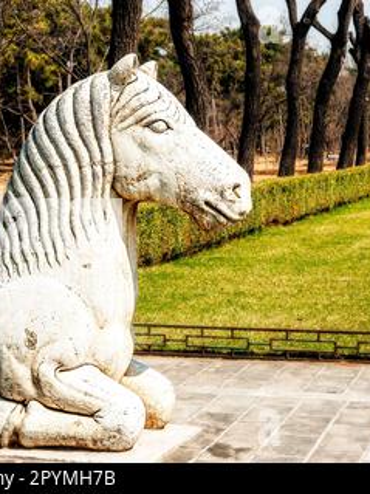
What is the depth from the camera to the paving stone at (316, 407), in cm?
763.7
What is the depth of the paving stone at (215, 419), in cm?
728.5
